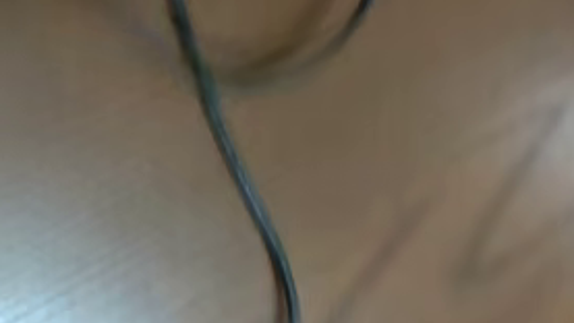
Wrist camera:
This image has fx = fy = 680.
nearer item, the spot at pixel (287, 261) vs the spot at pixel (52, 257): The spot at pixel (52, 257)
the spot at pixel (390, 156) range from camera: 283 mm
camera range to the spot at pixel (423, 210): 299 mm
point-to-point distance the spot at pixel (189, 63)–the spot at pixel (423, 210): 130 mm
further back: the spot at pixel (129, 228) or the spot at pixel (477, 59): The spot at pixel (477, 59)
